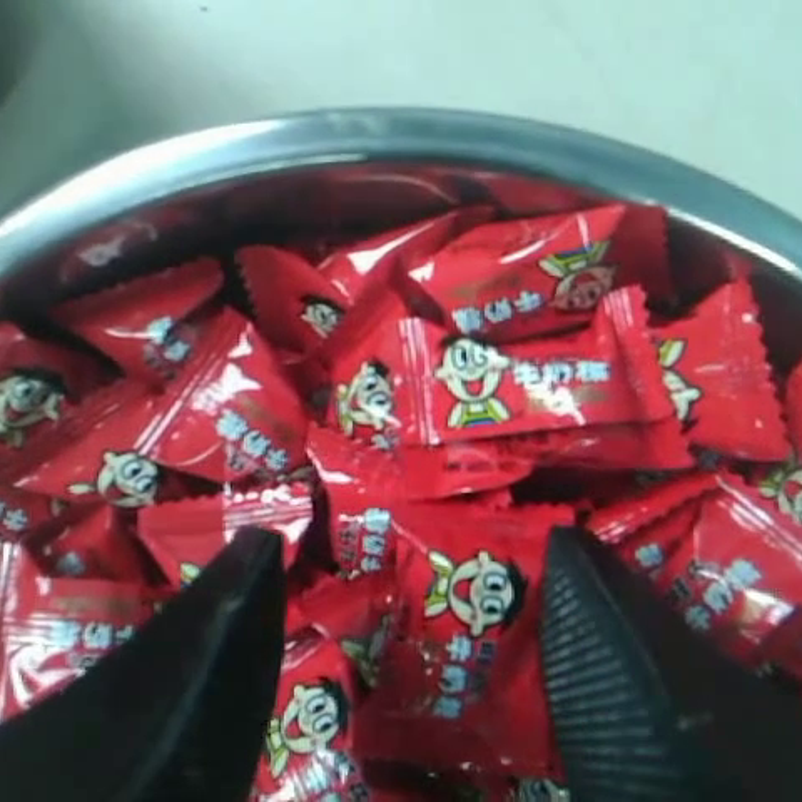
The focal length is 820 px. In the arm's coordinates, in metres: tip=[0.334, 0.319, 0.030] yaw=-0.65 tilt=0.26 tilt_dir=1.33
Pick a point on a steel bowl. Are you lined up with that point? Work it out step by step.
Steel bowl: pixel (323, 176)
Where the gripper would land: (422, 554)
Offset right in the picture ≈ -0.016 m
Offset up in the picture ≈ 0.059 m
Picture right, in the arm's axes = (cos(yaw), sin(yaw)) = (cos(-0.65), sin(-0.65)) = (0.796, -0.605)
Picture up, in the arm's axes = (-sin(yaw), cos(yaw)) = (0.605, 0.796)
Move = offset right × picture right + offset up × picture up = -0.016 × (0.796, -0.605) + 0.059 × (0.605, 0.796) = (0.023, 0.057) m
Target = tip + move = (0.334, 0.319) + (0.023, 0.057) = (0.357, 0.376) m
Distance to move = √(0.023² + 0.057²) = 0.061 m
Lined up (within 0.02 m)? 0.061 ≥ 0.02, so no
